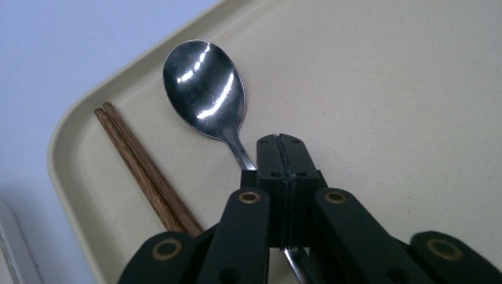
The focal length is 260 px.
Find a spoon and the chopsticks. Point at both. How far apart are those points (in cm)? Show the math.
Spoon: pixel (205, 89), depth ~ 10.8 cm
Chopsticks: pixel (142, 169), depth ~ 12.1 cm
Gap across the image ~ 4.8 cm
Depth gap = 12.1 - 10.8 = 1.3 cm
Straight-line distance = sqrt(gap across the image**2 + depth gap**2) = sqrt(4.8**2 + 1.3**2) = 5.0 cm
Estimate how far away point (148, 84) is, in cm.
14.8
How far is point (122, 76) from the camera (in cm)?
14.2
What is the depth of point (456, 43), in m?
0.131
